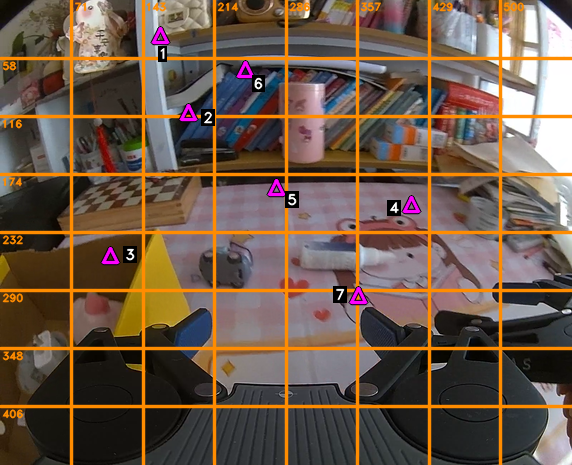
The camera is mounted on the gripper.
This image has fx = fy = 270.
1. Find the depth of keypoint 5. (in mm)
514 mm
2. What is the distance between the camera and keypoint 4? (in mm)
461 mm
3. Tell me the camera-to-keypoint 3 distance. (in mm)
198 mm
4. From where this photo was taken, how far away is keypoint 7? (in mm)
291 mm
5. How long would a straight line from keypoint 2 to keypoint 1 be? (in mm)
209 mm
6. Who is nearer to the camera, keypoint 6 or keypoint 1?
keypoint 1
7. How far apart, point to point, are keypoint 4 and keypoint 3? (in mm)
478 mm
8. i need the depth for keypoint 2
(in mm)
527 mm
